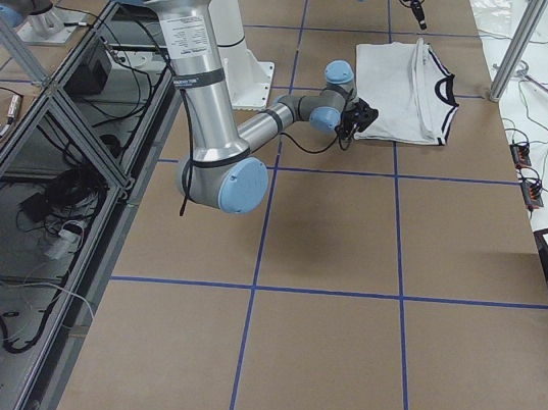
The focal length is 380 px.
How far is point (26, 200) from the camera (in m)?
2.05
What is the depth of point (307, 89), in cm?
148.1
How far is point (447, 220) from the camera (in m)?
1.15
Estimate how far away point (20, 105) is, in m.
1.45
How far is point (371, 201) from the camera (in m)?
1.19
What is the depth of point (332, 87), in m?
1.04
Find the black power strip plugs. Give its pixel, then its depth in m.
(532, 191), 1.289 m
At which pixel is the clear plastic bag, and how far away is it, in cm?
(496, 12), 196.9 cm
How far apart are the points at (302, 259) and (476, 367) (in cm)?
51.2
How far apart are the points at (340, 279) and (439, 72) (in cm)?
97.2
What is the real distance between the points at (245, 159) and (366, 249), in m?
0.51
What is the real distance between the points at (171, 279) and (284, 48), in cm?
107.2
